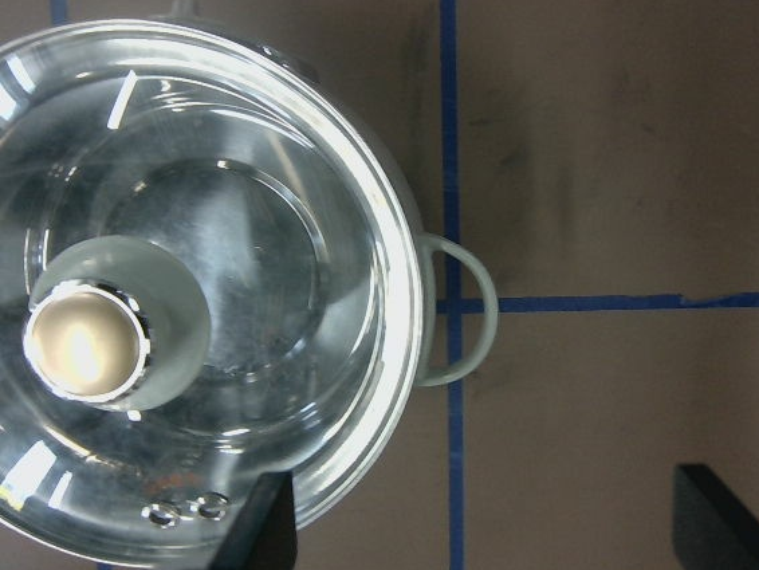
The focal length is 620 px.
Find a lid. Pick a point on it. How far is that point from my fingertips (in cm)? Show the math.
Where the fingertips would meet: pixel (479, 481), depth ≈ 16.0 cm
Lid: pixel (174, 376), depth ≈ 25.1 cm
Ahead = object depth - fingertip depth = 25.1 - 16.0 = 9.1 cm
Right of the fingertips ≈ -11.7 cm
Down from the fingertips ≈ -0.8 cm
Total distance = sqrt(ahead^2 + right^2 + down^2) = sqrt(9.1^2 + (-11.7)^2 + (-0.8)^2) = 14.8 cm
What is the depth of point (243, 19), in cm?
38.4
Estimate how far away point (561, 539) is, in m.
0.439
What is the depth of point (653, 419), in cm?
43.0
